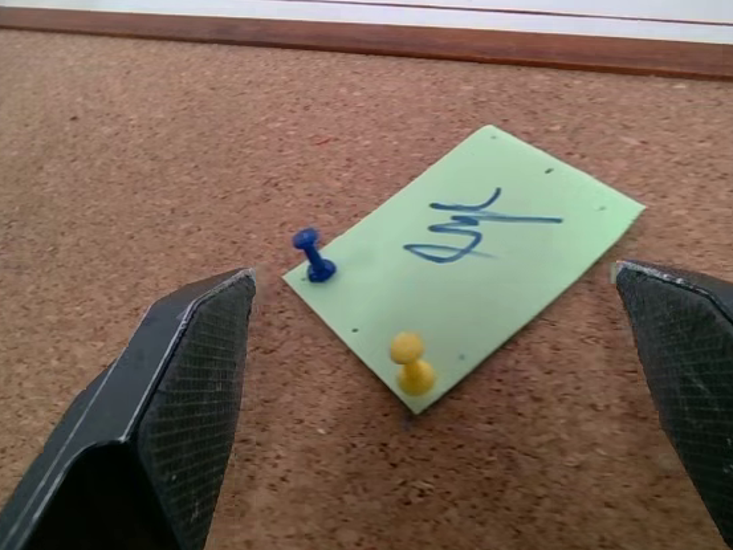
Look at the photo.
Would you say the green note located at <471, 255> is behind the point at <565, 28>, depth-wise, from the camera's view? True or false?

False

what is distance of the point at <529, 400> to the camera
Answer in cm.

Approximately 10.5 centimeters

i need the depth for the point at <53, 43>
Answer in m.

Approximately 0.246 meters

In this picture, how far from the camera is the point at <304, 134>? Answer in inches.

Approximately 6.7 inches

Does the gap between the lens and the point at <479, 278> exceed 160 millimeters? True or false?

False

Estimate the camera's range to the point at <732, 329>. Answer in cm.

Approximately 6.8 centimeters

